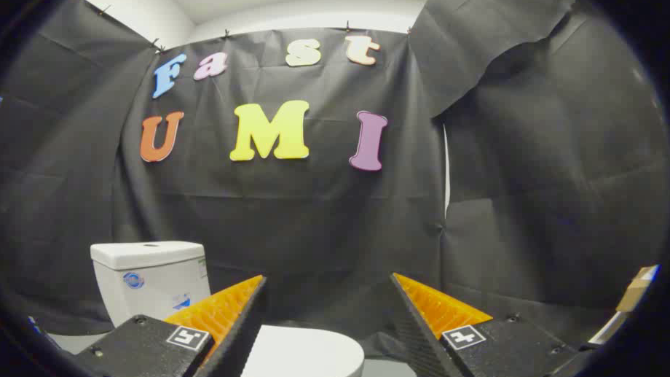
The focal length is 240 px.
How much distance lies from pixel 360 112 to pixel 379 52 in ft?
1.608

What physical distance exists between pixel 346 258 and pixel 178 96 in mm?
1429

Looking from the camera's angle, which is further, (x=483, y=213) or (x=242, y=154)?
(x=242, y=154)

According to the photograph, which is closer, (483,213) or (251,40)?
(483,213)

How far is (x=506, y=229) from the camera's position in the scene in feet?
1.849

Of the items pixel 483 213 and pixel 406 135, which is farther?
pixel 406 135

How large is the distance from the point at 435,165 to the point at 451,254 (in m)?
0.443

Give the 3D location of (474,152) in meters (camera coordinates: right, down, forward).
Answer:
(0.516, -0.150, 0.749)

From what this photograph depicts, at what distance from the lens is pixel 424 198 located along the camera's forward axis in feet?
3.261

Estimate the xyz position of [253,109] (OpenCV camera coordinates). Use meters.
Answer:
(-0.412, -0.460, 1.073)

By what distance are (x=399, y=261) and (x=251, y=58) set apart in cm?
148.6

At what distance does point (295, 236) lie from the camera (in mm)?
1075

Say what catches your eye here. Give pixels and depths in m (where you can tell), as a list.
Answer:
- white tank (149, 280): 0.372 m
- cardboard box (633, 290)

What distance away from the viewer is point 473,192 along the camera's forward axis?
0.756m

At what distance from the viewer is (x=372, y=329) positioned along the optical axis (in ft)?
3.412

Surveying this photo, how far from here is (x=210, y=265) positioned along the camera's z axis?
1052mm

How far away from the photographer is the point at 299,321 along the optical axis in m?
1.059

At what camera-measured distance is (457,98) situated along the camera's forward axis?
787 mm
